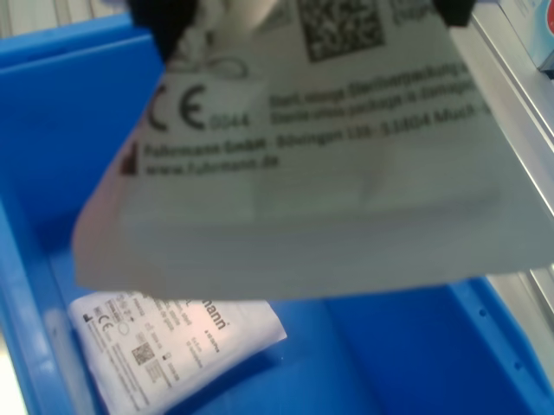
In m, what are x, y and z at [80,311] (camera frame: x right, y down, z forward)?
(-0.096, 0.054, 0.259)

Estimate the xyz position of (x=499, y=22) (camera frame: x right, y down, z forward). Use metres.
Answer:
(0.191, -0.154, 0.458)

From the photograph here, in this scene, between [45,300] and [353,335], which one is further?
[353,335]

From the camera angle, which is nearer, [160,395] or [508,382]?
[508,382]

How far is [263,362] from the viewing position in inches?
11.07

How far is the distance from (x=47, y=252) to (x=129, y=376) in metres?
0.090

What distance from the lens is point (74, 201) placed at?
0.944 feet

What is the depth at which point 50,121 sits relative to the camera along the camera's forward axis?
231 mm

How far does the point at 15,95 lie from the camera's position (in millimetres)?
211

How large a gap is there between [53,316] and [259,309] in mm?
101

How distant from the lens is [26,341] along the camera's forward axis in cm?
16.1

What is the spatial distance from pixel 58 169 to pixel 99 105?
0.044 metres

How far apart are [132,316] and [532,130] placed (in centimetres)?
31.9

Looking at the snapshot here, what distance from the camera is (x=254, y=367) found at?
279mm

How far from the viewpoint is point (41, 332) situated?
163 millimetres

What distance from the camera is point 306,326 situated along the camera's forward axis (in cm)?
29.5

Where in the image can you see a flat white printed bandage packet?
(330, 164)

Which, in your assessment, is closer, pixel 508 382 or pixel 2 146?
pixel 508 382
